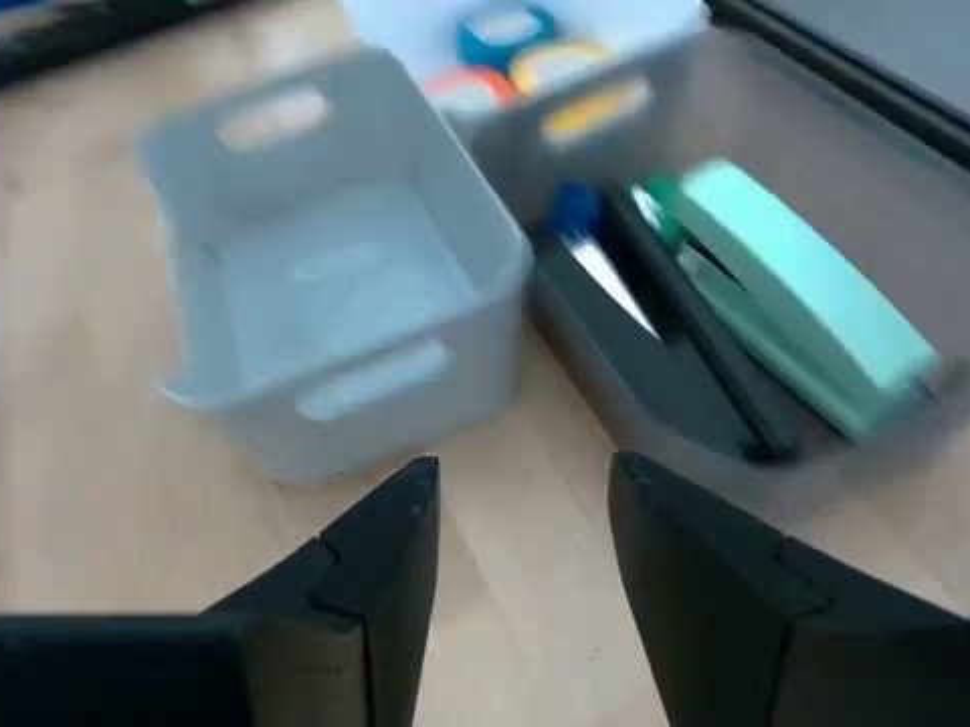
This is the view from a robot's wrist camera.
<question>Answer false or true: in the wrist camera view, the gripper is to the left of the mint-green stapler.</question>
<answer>true</answer>
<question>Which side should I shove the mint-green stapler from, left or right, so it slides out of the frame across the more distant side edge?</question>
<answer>right</answer>
